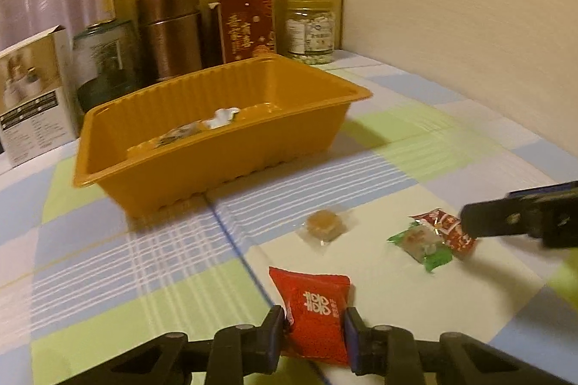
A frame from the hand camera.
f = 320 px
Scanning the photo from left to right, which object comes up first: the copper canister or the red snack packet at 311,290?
the copper canister

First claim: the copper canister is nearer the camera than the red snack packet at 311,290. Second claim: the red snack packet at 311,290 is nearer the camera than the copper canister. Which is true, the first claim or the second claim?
the second claim

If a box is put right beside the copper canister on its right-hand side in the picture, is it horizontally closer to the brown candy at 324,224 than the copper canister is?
yes

